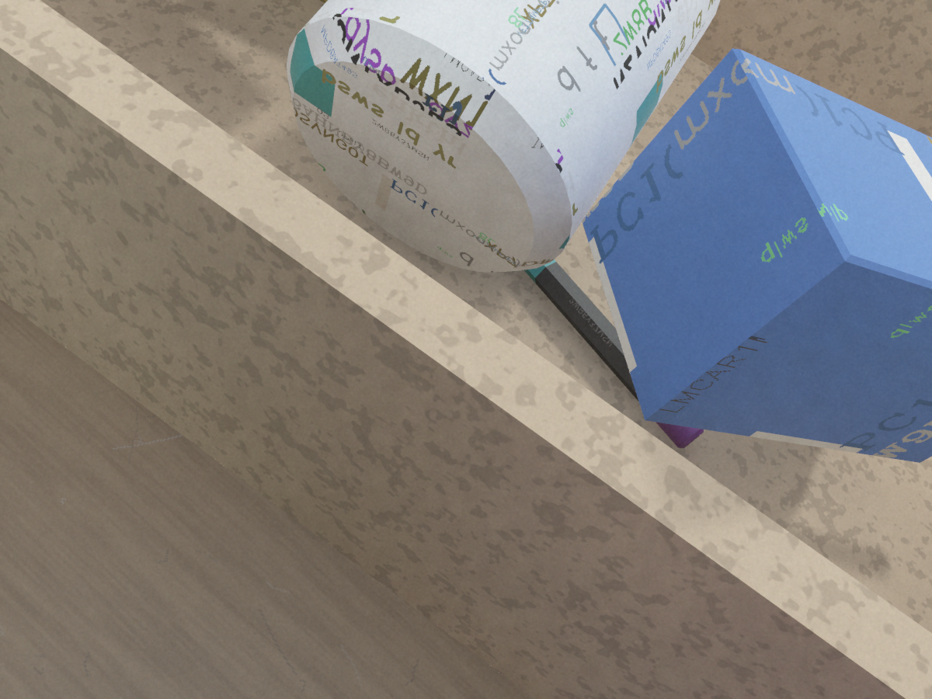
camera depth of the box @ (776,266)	0.131 metres
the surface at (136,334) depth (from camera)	0.164 metres
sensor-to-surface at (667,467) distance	0.124 metres
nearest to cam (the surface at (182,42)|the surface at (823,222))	the surface at (823,222)
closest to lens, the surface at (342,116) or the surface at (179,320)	the surface at (179,320)
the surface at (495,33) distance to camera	0.164 metres
